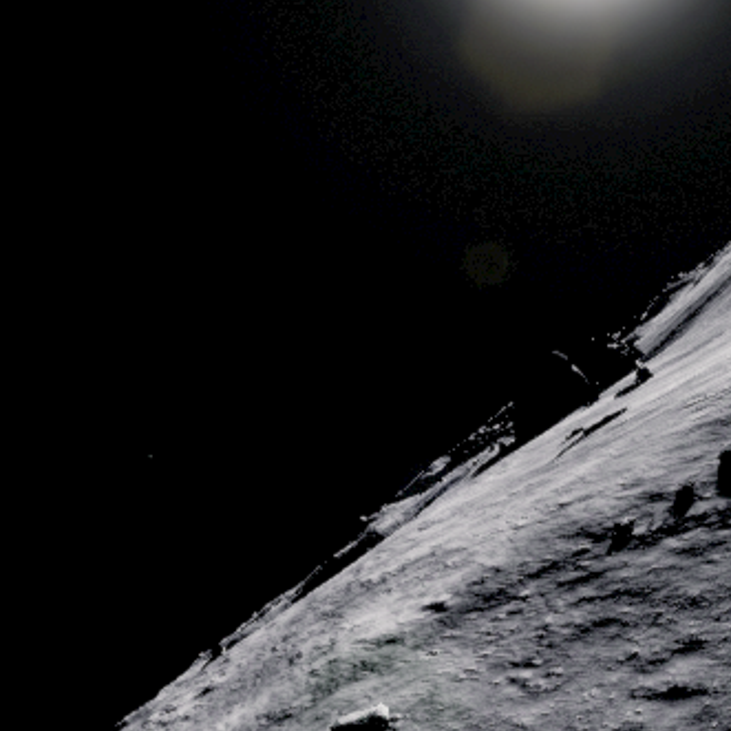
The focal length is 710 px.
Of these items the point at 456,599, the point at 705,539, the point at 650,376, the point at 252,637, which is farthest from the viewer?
the point at 650,376

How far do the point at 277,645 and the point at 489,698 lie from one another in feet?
56.3

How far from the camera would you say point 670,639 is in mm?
10416

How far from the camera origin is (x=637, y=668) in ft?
33.5

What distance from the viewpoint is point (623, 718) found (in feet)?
30.5

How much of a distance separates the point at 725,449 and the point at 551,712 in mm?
8510

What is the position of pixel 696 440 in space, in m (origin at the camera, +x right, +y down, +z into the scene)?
(9.18, 2.12, 18.37)

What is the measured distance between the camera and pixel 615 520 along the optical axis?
16649mm

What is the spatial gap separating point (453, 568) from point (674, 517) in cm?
807

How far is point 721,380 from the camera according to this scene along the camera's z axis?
23585mm

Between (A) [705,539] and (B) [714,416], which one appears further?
(B) [714,416]

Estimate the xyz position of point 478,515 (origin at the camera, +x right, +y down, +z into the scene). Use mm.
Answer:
(4690, 6118, 28117)

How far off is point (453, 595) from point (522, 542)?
97.2 inches

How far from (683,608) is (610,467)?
10464mm

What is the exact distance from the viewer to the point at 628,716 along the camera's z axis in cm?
928

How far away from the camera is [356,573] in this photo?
3432cm

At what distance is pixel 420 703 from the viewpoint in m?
12.9

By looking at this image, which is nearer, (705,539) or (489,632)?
(705,539)

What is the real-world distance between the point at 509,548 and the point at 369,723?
26.1ft

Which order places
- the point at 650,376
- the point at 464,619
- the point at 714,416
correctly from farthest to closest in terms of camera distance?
1. the point at 650,376
2. the point at 714,416
3. the point at 464,619

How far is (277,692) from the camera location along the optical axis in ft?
65.6

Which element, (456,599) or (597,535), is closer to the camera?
(597,535)

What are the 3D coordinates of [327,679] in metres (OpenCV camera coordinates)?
(-0.79, 7.73, 17.65)
